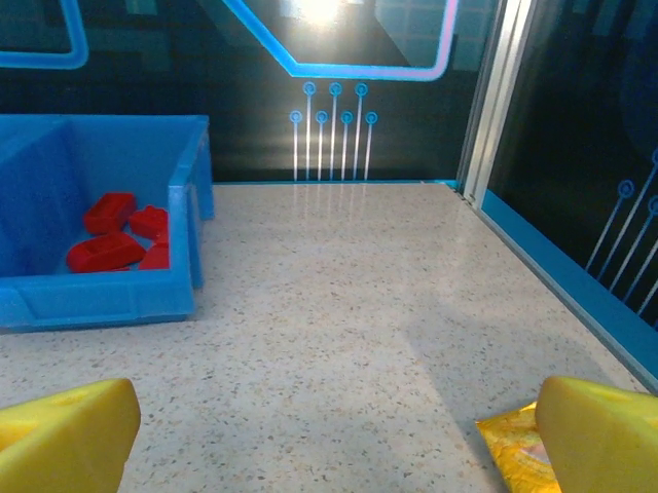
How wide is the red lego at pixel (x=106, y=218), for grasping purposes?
Maybe 3.9 cm.
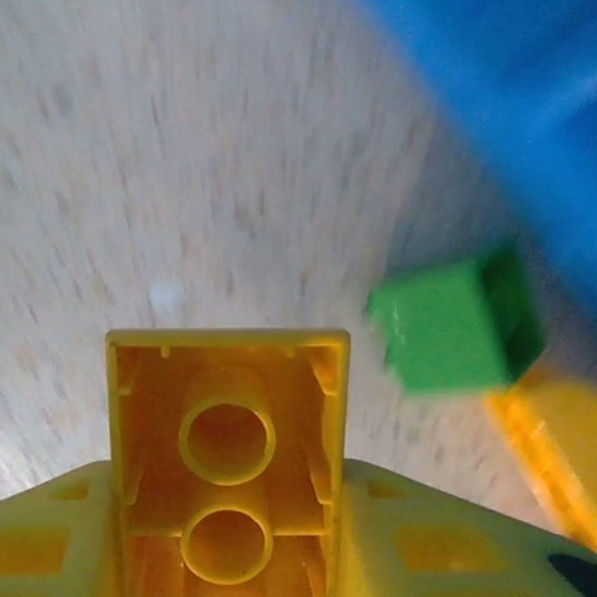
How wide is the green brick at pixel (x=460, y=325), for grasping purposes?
Maybe 4.1 cm.
